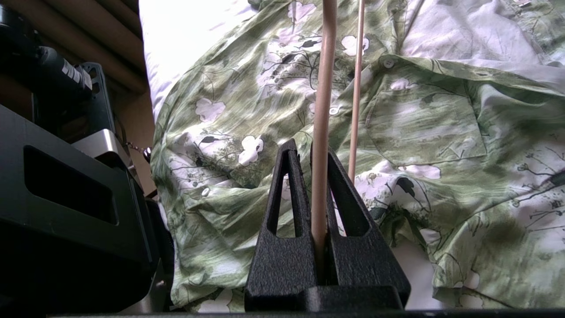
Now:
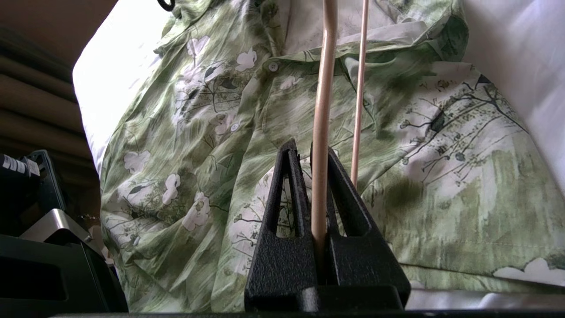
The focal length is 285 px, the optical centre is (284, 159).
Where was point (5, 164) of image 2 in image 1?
[64, 69]
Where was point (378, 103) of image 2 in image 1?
[504, 139]
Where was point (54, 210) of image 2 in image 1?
[105, 130]
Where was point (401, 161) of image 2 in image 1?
[511, 202]
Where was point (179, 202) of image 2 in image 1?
[257, 167]
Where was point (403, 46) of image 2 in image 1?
[558, 93]
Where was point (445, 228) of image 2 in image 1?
[540, 277]
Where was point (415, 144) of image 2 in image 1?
[528, 189]
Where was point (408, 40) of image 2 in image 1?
[559, 88]
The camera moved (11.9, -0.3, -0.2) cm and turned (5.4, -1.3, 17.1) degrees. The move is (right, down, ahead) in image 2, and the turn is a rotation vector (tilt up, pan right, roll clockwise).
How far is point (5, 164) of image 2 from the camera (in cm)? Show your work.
Match in image 1: (64, 69)
Lens distortion: small
Without the rotation = (64, 69) rotated by (-5.4, 1.3, -17.1) degrees = (65, 164)
Parallax in x = 65 - 5 = 60 px
Pixels from centre = 65 - 284 = -219 px
Depth = (focal length · move right - pixels from centre · move ahead) / parallax = (285 · 11.9 - (-219) · (-0.2)) / 60 = (3391.5 - 43.8) / 60 = 3347.7 / 60 = 55.8 cm
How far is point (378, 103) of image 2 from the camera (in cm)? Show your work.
Match in image 1: (504, 139)
Lens distortion: small
Without the rotation = (504, 139) rotated by (-5.4, 1.3, -17.1) degrees = (500, 100)
Parallax in x = 500 - 378 = 122 px
Pixels from centre = 500 - 284 = 216 px
Depth = (focal length · move right - pixels from centre · move ahead) / parallax = (285 · 11.9 - 216 · (-0.2)) / 122 = (3391.5 - (-43.2)) / 122 = 3434.7 / 122 = 28.2 cm
